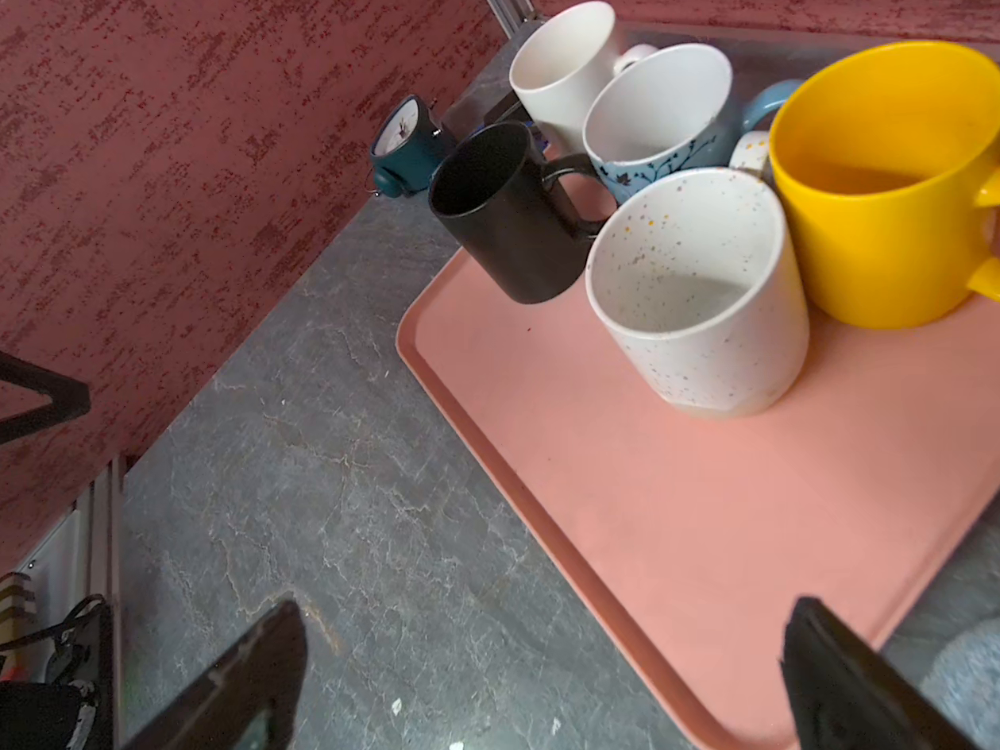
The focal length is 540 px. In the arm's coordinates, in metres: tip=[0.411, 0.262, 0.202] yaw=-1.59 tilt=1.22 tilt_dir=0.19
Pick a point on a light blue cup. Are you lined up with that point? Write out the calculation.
Light blue cup: pixel (669, 119)
Spot straight below the gripper: (753, 729)
Error right in the picture ≈ 0.041 m, ignoring height (the point only appears left of the landing spot because of the viewpoint)
Error up in the picture ≈ 0.277 m
Picture right, in the arm's axes = (cos(yaw), sin(yaw)) = (cos(-1.59), sin(-1.59)) = (-0.019, -1.000)
Picture up, in the arm's axes = (-sin(yaw), cos(yaw)) = (1.000, -0.019)
Move = error right · picture right + error up · picture up = 0.041 · (-0.019, -1.000) + 0.277 · (1.000, -0.019) = (0.276, -0.046) m
Goal = tip + move = (0.411, 0.262) + (0.276, -0.046) = (0.687, 0.216) m
Length of the move = √(0.276² + (-0.046)²) = 0.280 m
Lined up (within 0.02 m)? 0.280 ≥ 0.02, so no
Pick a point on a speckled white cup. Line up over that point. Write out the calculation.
Speckled white cup: pixel (696, 291)
Spot straight below the gripper: (753, 729)
Error right in the picture ≈ 0.023 m, ignoring height (the point only appears left of the landing spot because of the viewpoint)
Error up in the picture ≈ 0.197 m
Picture right, in the arm's axes = (cos(yaw), sin(yaw)) = (cos(-1.59), sin(-1.59)) = (-0.019, -1.000)
Picture up, in the arm's axes = (-sin(yaw), cos(yaw)) = (1.000, -0.019)
Move = error right · picture right + error up · picture up = 0.023 · (-0.019, -1.000) + 0.197 · (1.000, -0.019) = (0.197, -0.027) m
Goal = tip + move = (0.411, 0.262) + (0.197, -0.027) = (0.608, 0.235) m
Length of the move = √(0.197² + (-0.027)²) = 0.199 m
Lined up before moving (within 0.02 m)? 0.199 ≥ 0.02, so no
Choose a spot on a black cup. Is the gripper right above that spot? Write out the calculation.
Black cup: pixel (500, 199)
Spot straight below the gripper: (753, 729)
Error right in the picture ≈ -0.066 m
Error up in the picture ≈ 0.249 m
Picture right, in the arm's axes = (cos(yaw), sin(yaw)) = (cos(-1.59), sin(-1.59)) = (-0.019, -1.000)
Picture up, in the arm's axes = (-sin(yaw), cos(yaw)) = (1.000, -0.019)
Move = error right · picture right + error up · picture up = -0.066 · (-0.019, -1.000) + 0.249 · (1.000, -0.019) = (0.250, 0.061) m
Goal = tip + move = (0.411, 0.262) + (0.250, 0.061) = (0.661, 0.323) m
Length of the move = √(0.250² + 0.061²) = 0.257 m
Lined up (within 0.02 m)? 0.257 ≥ 0.02, so no
